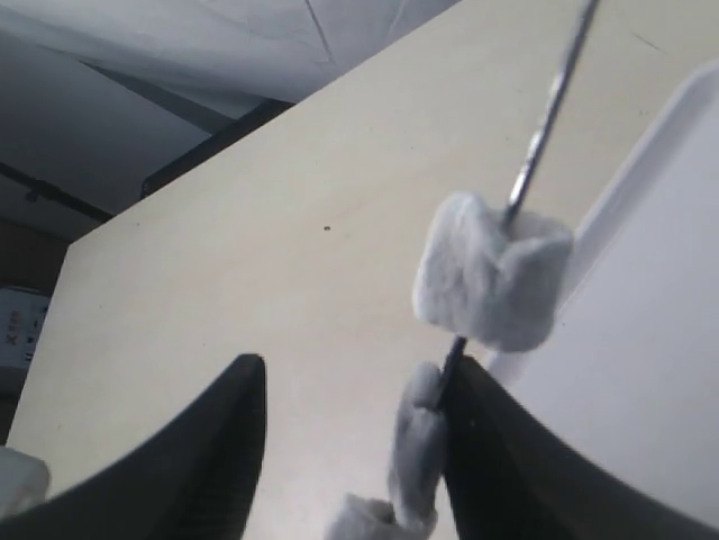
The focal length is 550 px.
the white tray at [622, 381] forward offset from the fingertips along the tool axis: 13.2 cm.
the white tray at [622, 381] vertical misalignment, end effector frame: Down by 8.7 cm.
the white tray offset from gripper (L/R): Right by 13.3 cm.
